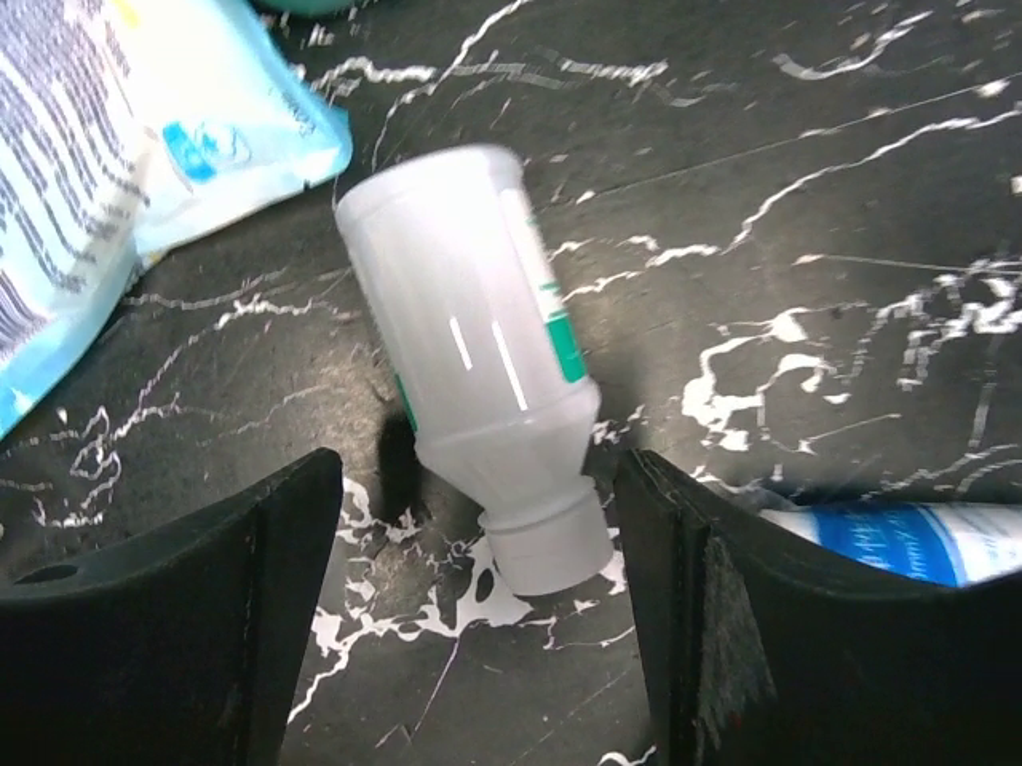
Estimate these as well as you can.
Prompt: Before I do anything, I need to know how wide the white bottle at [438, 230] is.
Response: Probably around 4cm.

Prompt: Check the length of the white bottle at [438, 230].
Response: Around 10cm, longest side.

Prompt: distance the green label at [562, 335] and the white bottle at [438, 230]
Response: 3cm

